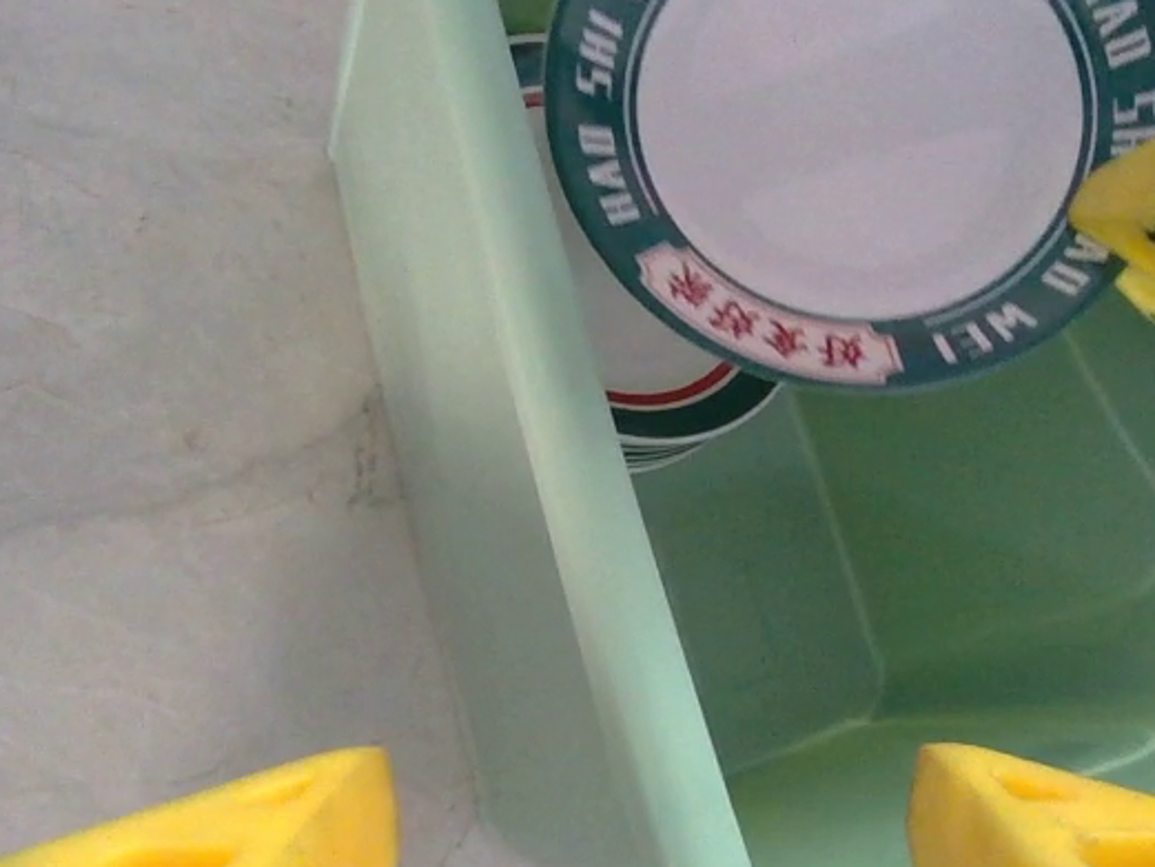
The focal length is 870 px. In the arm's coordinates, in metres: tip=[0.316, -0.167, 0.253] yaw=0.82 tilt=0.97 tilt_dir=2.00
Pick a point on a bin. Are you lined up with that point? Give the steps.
Bin: pixel (1069, 559)
Going straight down, the gripper lands at: (302, 827)
Gap right in the picture ≈ 0.247 m
Gap up in the picture ≈ 0.091 m
Picture right, in the arm's axes = (cos(yaw), sin(yaw)) = (cos(0.82), sin(0.82)) = (0.682, 0.731)
Picture up, in the arm's axes = (-sin(yaw), cos(yaw)) = (-0.731, 0.682)
Move = gap right · picture right + gap up · picture up = 0.247 · (0.682, 0.731) + 0.091 · (-0.731, 0.682) = (0.102, 0.243) m
Target = tip + move = (0.316, -0.167) + (0.102, 0.243) = (0.418, 0.076) m
Length of the move = √(0.102² + 0.243²) = 0.264 m
Lined up (within 0.02 m)? 0.264 ≥ 0.02, so no
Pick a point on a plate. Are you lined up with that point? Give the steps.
Plate: pixel (828, 138)
Going straight down, the gripper lands at: (302, 827)
Gap right in the picture ≈ 0.096 m
Gap up in the picture ≈ 0.186 m
Picture right, in the arm's axes = (cos(yaw), sin(yaw)) = (cos(0.82), sin(0.82)) = (0.682, 0.731)
Picture up, in the arm's axes = (-sin(yaw), cos(yaw)) = (-0.731, 0.682)
Move = gap right · picture right + gap up · picture up = 0.096 · (0.682, 0.731) + 0.186 · (-0.731, 0.682) = (-0.070, 0.197) m
Target = tip + move = (0.316, -0.167) + (-0.070, 0.197) = (0.246, 0.030) m
Length of the move = √((-0.070)² + 0.197²) = 0.209 m
Lined up (within 0.02 m)? 0.209 ≥ 0.02, so no
